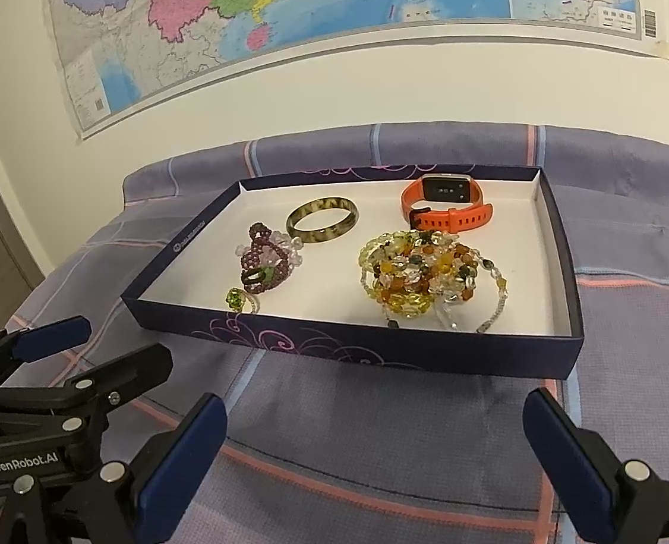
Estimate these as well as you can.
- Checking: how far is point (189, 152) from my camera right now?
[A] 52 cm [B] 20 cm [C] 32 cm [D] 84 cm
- [A] 52 cm
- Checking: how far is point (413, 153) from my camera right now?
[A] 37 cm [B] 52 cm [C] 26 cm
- [A] 37 cm
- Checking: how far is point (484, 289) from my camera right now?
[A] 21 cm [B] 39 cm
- [A] 21 cm
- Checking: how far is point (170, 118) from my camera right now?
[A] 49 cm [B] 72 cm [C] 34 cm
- [A] 49 cm
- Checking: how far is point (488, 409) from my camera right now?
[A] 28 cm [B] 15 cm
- [B] 15 cm
